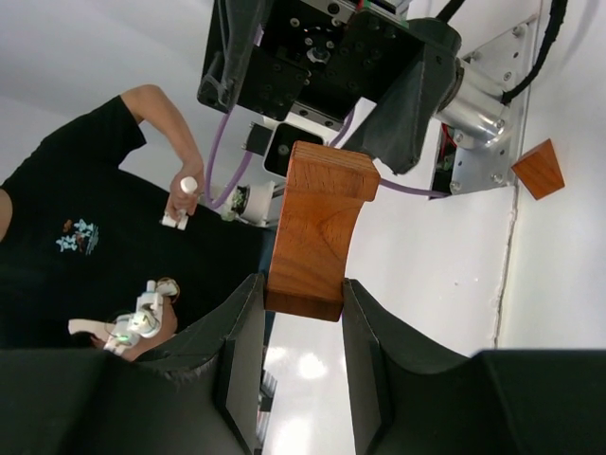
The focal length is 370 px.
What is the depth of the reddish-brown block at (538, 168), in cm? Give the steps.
Physical size ~ 4.5 cm
Opposite edges: (529, 150), (551, 193)
Size in the image = sqrt((551 - 529)**2 + (193 - 150)**2) = 48 px
Depth = focal length * physical size / size in the image = 370 * 4.5 / 48 = 34.7 cm
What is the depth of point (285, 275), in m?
0.143
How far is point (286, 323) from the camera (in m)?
0.845
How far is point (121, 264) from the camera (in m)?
1.125
